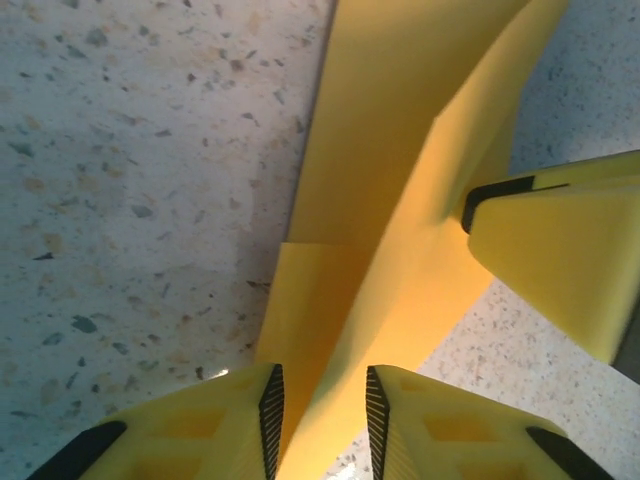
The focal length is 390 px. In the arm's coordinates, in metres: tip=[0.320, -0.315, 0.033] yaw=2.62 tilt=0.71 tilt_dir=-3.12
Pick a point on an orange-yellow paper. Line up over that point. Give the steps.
Orange-yellow paper: at (447, 60)
Going straight down, the gripper lands at: (284, 354)
Gap right in the picture ≈ 0.059 m
Gap up in the picture ≈ 0.088 m
Picture right, in the arm's axes = (cos(yaw), sin(yaw)) = (cos(2.62), sin(2.62)) = (-0.867, 0.498)
Picture up, in the arm's axes = (-sin(yaw), cos(yaw)) = (-0.498, -0.867)
Move = gap right · picture right + gap up · picture up = 0.059 · (-0.867, 0.498) + 0.088 · (-0.498, -0.867) = (-0.095, -0.047) m
Goal = tip + move = (0.320, -0.315) + (-0.095, -0.047) = (0.225, -0.362) m
Distance to move = √((-0.095)² + (-0.047)²) = 0.106 m
Lined up already (within 0.02 m)? 0.106 ≥ 0.02, so no
